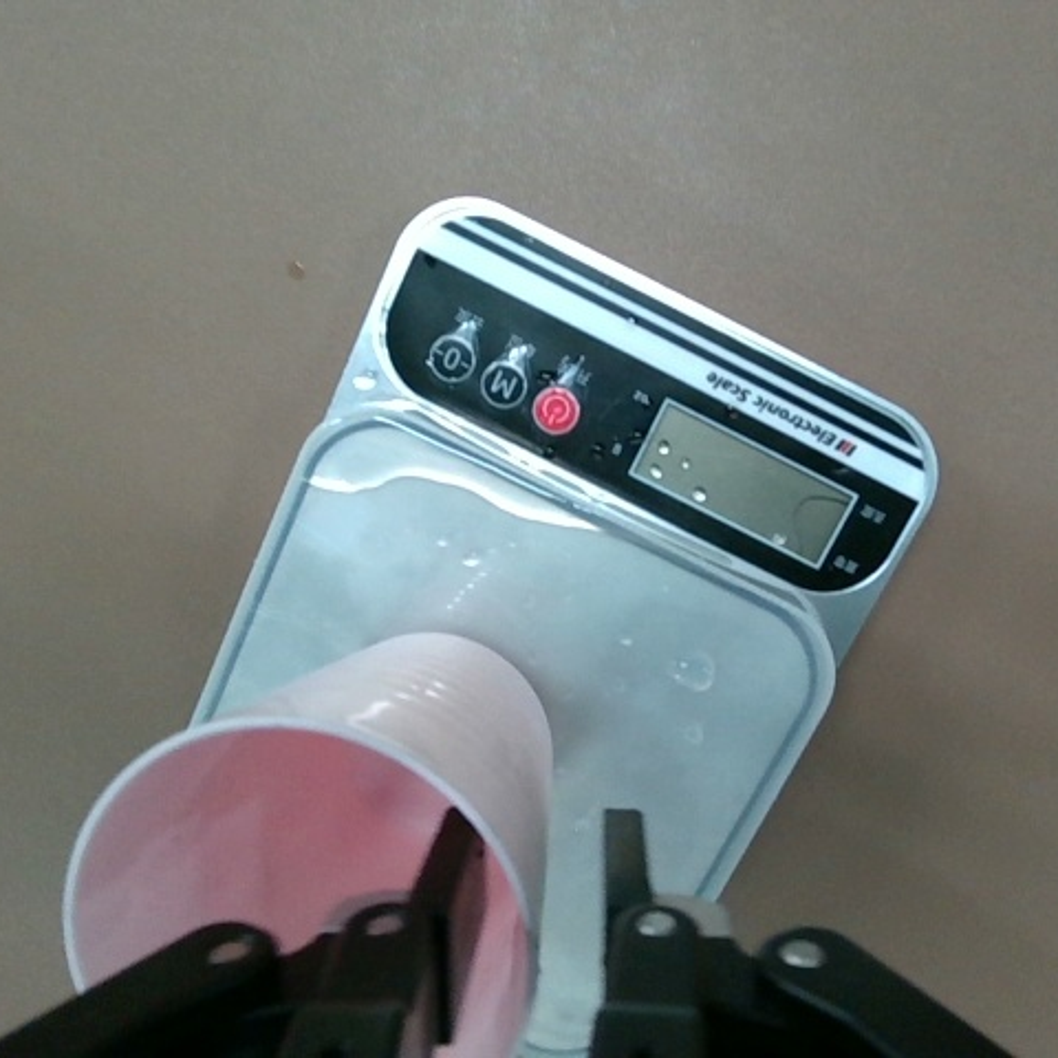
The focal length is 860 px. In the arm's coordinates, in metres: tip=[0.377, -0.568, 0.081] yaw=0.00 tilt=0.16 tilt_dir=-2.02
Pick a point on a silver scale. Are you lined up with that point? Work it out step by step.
Silver scale: pixel (611, 642)
Where the gripper would land: (541, 861)
Offset right in the image ≈ 0.011 m
Offset up in the image ≈ 0.025 m
Image right, in the arm's axes = (cos(yaw), sin(yaw)) = (cos(0.00), sin(0.00)) = (1.000, 0.000)
Image up, in the arm's axes = (-sin(yaw), cos(yaw)) = (0.000, 1.000)
Move = offset right × image right + offset up × image up = 0.011 × (1.000, 0.000) + 0.025 × (0.000, 1.000) = (0.011, 0.025) m
Goal = tip + move = (0.377, -0.568) + (0.011, 0.025) = (0.388, -0.543) m
Length of the move = √(0.011² + 0.025²) = 0.027 m
Lined up (within 0.02 m)? 0.027 ≥ 0.02, so no
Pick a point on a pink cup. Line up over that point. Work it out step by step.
Pink cup: pixel (327, 816)
Where the gripper would land: (541, 861)
Offset right in the image ≈ -0.058 m
Offset up in the image ≈ -0.014 m (measured parallel to the ground, though from here the point appears above the landing spot)
Image right, in the arm's axes = (cos(yaw), sin(yaw)) = (cos(0.00), sin(0.00)) = (1.000, 0.000)
Image up, in the arm's axes = (-sin(yaw), cos(yaw)) = (0.000, 1.000)
Move = offset right × image right + offset up × image up = -0.058 × (1.000, 0.000) + (-0.014) × (0.000, 1.000) = (-0.058, -0.014) m
Goal = tip + move = (0.377, -0.568) + (-0.058, -0.014) = (0.319, -0.582) m
Length of the move = √((-0.058)² + (-0.014)²) = 0.060 m
Lined up to begin with (within 0.02 m)? 0.060 ≥ 0.02, so no
